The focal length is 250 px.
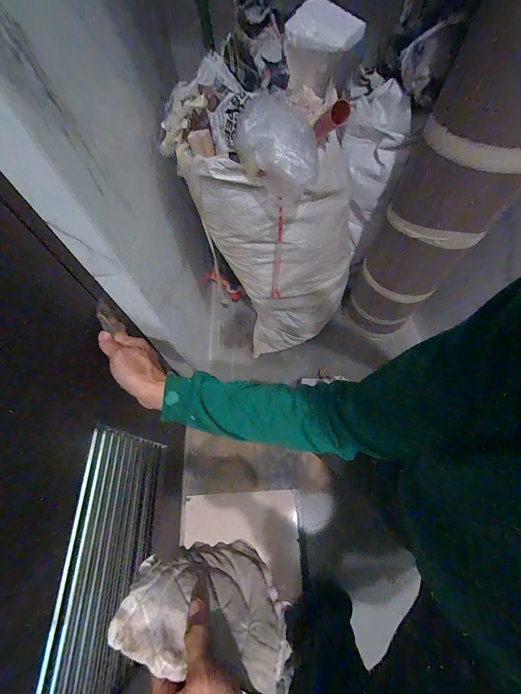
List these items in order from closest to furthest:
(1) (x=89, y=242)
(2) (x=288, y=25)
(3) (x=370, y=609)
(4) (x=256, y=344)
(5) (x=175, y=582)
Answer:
(5) (x=175, y=582) → (1) (x=89, y=242) → (2) (x=288, y=25) → (3) (x=370, y=609) → (4) (x=256, y=344)

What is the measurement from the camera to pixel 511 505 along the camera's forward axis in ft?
1.21

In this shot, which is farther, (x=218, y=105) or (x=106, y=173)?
(x=218, y=105)

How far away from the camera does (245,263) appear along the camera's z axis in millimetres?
609

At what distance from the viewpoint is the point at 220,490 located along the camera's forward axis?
705 millimetres

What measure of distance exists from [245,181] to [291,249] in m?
0.19

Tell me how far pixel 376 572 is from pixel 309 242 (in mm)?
789

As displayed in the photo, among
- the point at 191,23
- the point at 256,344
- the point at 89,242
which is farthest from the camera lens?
the point at 256,344

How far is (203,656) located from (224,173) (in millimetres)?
575

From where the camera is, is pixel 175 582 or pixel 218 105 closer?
pixel 175 582

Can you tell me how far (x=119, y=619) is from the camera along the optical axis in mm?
247

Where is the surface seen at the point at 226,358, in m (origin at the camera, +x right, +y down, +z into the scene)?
(-0.122, 0.040, 0.907)

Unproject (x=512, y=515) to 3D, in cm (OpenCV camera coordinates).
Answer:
(36.3, 24.3, 36.7)

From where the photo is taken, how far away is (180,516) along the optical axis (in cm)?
67.3

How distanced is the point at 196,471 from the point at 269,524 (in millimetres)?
240

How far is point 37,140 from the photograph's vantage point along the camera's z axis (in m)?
0.22

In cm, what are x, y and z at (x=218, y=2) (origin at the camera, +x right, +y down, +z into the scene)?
(-6.1, -50.0, 36.9)

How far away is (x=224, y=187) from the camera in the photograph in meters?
0.43

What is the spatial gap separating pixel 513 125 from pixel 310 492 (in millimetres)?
810

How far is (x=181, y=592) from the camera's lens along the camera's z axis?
10.80 inches

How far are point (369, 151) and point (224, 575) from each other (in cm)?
84.0

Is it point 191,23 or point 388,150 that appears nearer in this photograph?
point 191,23

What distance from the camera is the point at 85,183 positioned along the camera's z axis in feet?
0.93
